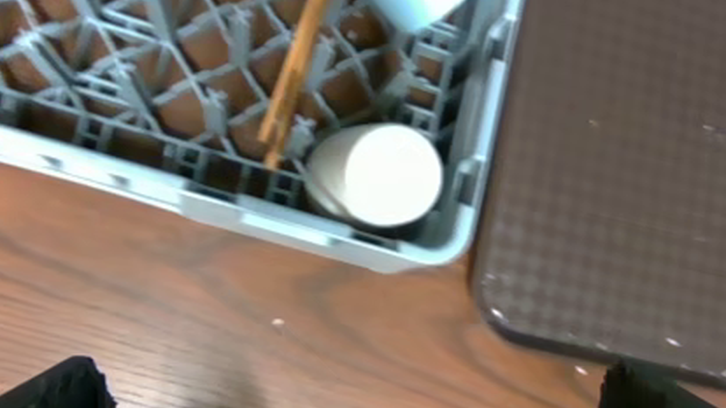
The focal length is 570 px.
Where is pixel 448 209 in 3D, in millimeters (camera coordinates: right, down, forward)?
(53, 3, 358)

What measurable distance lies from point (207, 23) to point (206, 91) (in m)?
0.05

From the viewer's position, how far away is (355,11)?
431 mm

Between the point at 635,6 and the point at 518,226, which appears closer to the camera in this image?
the point at 518,226

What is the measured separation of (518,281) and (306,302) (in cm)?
16.5

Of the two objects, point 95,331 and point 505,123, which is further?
point 505,123

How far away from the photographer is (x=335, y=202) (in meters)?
0.35

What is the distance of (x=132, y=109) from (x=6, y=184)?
0.10 meters

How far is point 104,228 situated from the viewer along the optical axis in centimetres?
38.9

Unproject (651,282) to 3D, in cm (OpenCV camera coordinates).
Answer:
(23.4, 6.4, 47.0)

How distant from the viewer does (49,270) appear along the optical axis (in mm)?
380

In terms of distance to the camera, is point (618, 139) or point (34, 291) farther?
point (618, 139)

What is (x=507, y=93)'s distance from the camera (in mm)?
462

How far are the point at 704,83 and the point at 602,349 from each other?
0.830ft

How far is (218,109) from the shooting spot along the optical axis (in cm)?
39.3

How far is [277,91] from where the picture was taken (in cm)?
39.5

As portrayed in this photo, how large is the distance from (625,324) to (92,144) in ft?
1.40

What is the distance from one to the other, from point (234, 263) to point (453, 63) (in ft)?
0.73

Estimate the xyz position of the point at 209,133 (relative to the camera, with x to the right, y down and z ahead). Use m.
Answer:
(-0.109, -0.050, 0.399)

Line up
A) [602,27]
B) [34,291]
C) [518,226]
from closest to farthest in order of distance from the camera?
[34,291], [518,226], [602,27]

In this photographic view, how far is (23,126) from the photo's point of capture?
38.0 centimetres

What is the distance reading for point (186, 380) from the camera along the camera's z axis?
0.39 m

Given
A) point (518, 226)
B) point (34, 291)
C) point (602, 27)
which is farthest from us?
point (602, 27)
